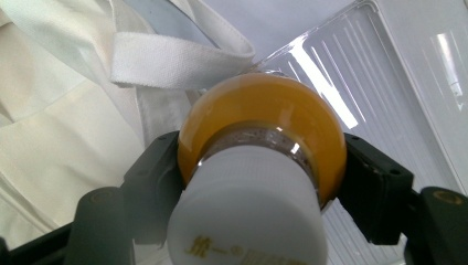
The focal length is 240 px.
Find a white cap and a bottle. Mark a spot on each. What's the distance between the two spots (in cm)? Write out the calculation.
White cap: pixel (246, 220), depth ≈ 5.3 cm
Bottle: pixel (262, 154), depth ≈ 6.4 cm
Difference in the image plane ≈ 1.4 cm
Depth difference = 6.4 - 5.3 = 1.1 cm
Distance = √(difference in the image plane² + depth difference²) = √(1.4² + 1.1²) = 1.8 cm
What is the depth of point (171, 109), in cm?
16.7
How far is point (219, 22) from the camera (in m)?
0.188
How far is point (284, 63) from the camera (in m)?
0.213
